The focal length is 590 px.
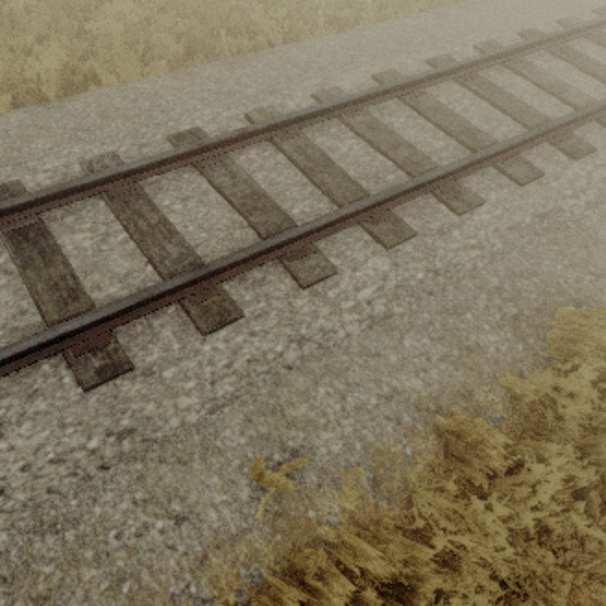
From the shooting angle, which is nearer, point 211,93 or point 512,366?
point 512,366

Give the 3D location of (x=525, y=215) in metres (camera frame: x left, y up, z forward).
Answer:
(-2.38, 1.01, 6.99)

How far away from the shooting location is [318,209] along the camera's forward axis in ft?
20.5

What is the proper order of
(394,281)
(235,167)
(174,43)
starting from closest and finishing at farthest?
(394,281) < (235,167) < (174,43)

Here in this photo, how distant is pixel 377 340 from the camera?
557 cm

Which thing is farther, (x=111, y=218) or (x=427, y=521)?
(x=111, y=218)

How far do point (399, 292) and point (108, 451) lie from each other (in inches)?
121

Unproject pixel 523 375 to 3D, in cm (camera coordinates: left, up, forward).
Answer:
(-192, -62, 588)

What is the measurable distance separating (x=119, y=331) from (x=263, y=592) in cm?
218

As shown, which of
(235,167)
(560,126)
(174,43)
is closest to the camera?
(235,167)

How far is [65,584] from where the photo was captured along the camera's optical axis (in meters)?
3.76

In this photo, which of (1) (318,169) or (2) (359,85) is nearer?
(1) (318,169)

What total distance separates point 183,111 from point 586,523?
5700 millimetres

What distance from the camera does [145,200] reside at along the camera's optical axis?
18.7 feet

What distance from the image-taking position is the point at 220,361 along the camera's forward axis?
4883 mm

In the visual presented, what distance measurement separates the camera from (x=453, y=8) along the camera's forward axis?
1056 cm

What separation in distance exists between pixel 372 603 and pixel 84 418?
2.39 metres

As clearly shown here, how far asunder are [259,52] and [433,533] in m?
6.60

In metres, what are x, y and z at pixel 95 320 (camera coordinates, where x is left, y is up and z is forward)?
(1.66, -0.14, 4.53)

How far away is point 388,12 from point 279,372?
25.0ft

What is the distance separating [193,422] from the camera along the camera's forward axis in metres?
4.63

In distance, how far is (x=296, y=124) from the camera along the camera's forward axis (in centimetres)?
699

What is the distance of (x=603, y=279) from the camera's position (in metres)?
6.80
